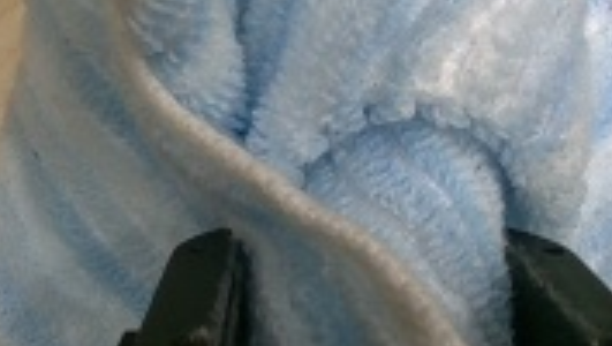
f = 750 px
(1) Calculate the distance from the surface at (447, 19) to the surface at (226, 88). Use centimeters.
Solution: 2.7cm or so.
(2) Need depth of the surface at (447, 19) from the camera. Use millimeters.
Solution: It's 87mm away.
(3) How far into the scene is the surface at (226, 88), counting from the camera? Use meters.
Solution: Somewhere near 0.093m.
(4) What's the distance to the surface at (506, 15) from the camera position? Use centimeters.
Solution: The depth is 8.8cm.
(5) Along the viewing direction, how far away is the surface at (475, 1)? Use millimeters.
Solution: The surface at (475, 1) sits about 87mm away.
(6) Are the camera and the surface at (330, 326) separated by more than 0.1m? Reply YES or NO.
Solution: NO
